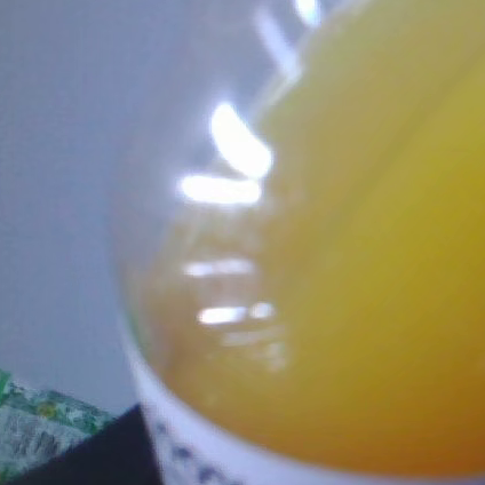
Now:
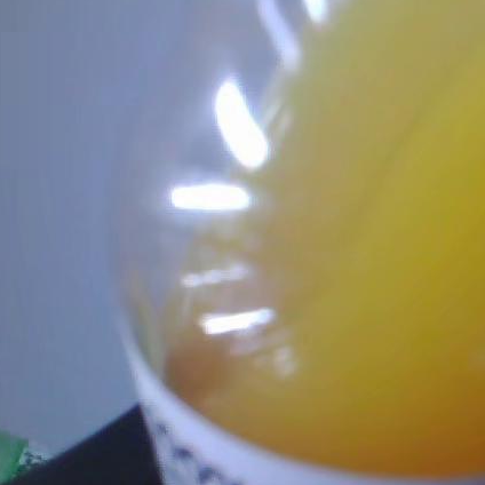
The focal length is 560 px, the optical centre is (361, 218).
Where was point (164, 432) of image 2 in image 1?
on the gripper
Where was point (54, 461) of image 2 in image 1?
on the gripper
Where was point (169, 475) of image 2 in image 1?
on the gripper
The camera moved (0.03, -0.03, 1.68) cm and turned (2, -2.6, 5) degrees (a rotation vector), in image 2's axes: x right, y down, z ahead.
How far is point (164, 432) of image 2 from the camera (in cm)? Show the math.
Match in image 1: it moves with the camera, so can't triangulate
Depth ≈ 7.7 cm
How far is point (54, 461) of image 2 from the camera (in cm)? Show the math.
Match in image 1: it moves with the camera, so can't triangulate
Depth ≈ 7.1 cm
